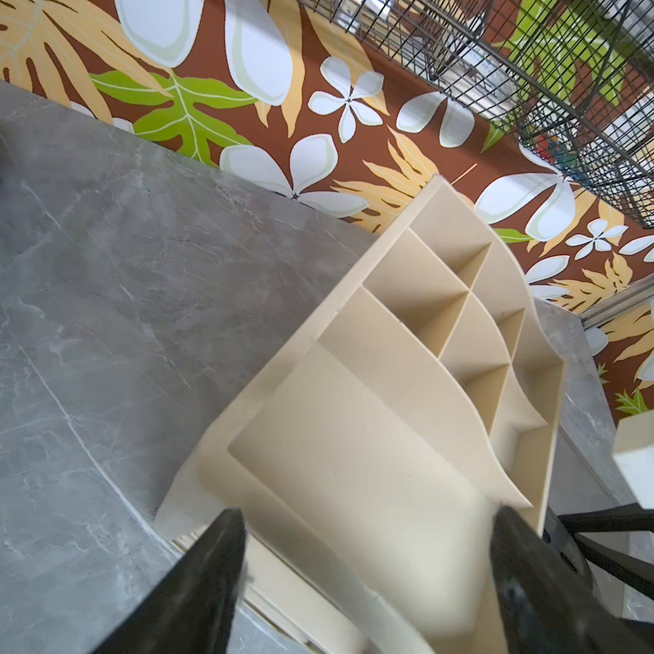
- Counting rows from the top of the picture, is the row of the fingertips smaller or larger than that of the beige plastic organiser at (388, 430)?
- larger
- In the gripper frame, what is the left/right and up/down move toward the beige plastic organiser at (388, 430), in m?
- right by 0.012 meters; down by 0.047 meters
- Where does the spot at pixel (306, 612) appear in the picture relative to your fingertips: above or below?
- below
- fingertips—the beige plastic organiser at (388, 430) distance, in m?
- 0.100 meters
